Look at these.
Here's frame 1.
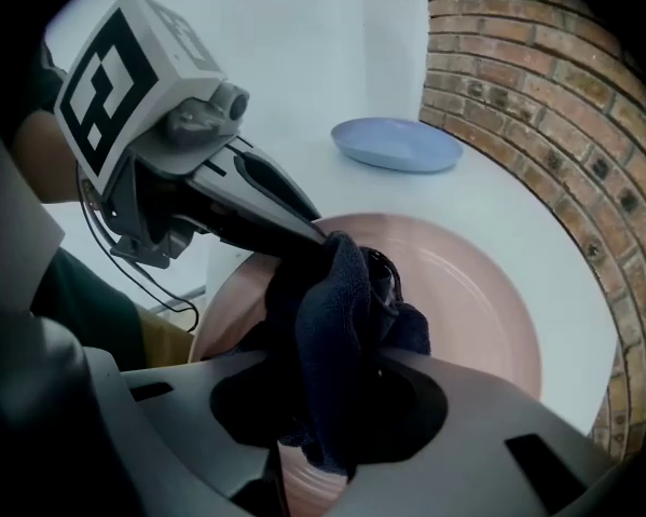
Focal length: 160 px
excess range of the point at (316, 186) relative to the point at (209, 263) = 5.7 cm
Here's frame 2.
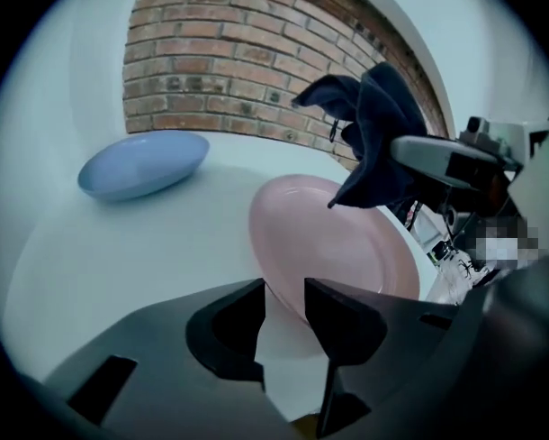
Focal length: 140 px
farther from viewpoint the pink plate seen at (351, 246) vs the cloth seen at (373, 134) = the pink plate
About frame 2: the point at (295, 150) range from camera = 45.9 cm
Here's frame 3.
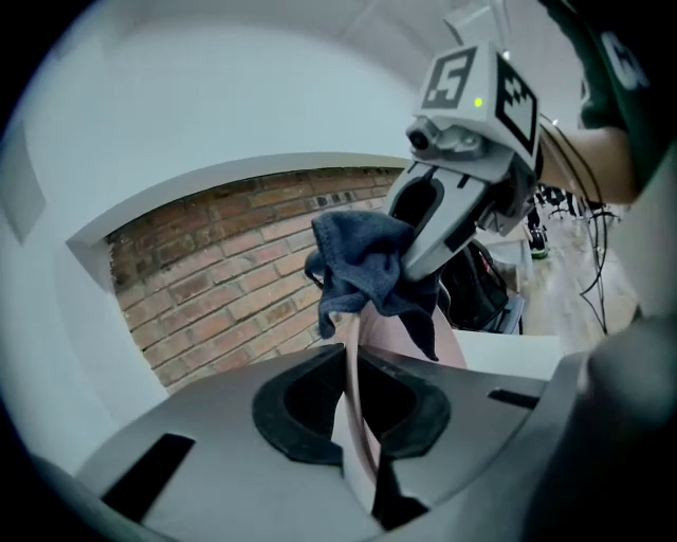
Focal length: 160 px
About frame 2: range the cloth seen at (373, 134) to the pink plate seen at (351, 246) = 15.7 cm
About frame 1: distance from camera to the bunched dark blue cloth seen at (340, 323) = 7.5 cm
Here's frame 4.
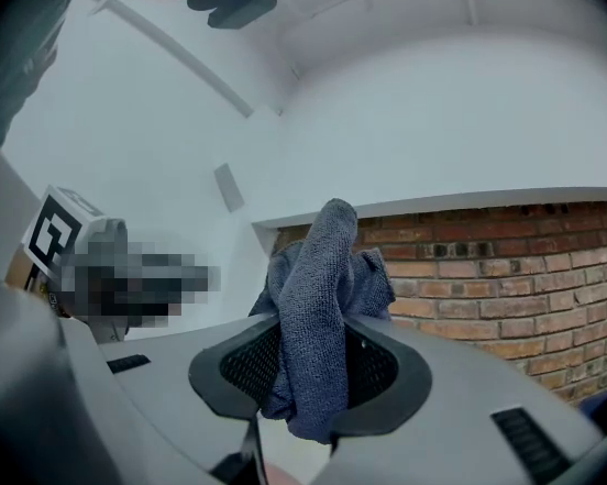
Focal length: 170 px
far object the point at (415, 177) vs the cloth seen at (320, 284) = the point at (415, 177)
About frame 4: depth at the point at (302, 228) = 81.0 cm
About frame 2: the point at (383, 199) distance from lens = 11.4 cm
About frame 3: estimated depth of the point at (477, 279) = 73.9 cm
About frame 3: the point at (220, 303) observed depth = 37.9 cm
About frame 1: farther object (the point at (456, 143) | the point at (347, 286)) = the point at (456, 143)
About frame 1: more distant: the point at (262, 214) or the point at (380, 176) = the point at (380, 176)
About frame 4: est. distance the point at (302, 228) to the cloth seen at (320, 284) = 72.5 cm
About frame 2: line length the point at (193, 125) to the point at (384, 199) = 54.7 cm
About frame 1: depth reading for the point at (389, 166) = 21.8 cm
